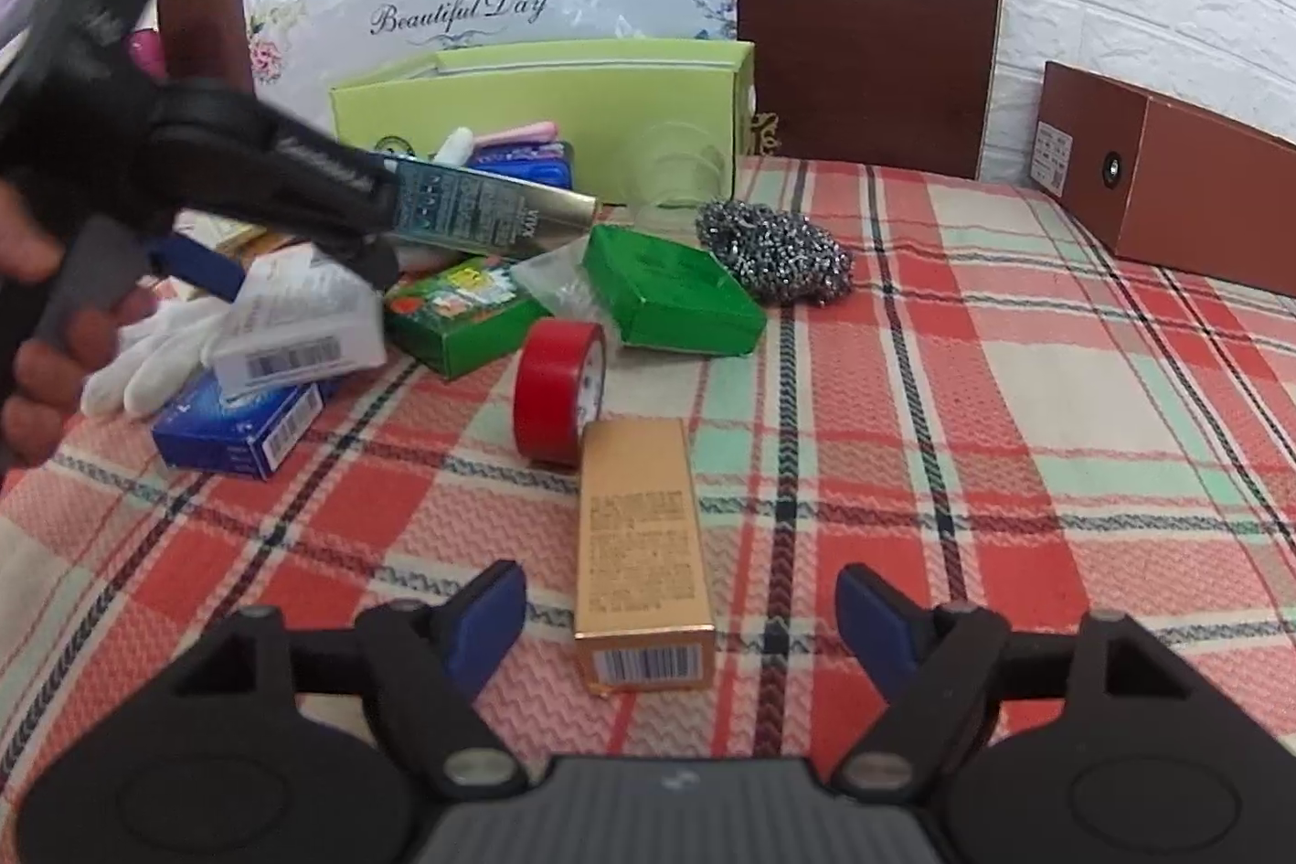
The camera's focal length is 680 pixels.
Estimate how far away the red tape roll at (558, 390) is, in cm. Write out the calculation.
Physical size ~ 4.6 cm
Edge pixels: (551, 464), (565, 319)
Size in the image = sqrt((565 - 551)**2 + (464 - 319)**2) = 146 px
Depth = focal length * physical size / size in the image = 680 * 4.6 / 146 = 21.4 cm
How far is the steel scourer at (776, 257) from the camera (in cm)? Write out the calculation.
Physical size ~ 7.4 cm
Edge pixels: (697, 237), (852, 278)
Size in the image = sqrt((852 - 697)**2 + (278 - 237)**2) = 160 px
Depth = focal length * physical size / size in the image = 680 * 7.4 / 160 = 31.4 cm
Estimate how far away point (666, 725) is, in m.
0.144
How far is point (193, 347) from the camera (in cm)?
26.3
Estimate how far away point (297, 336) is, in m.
0.210
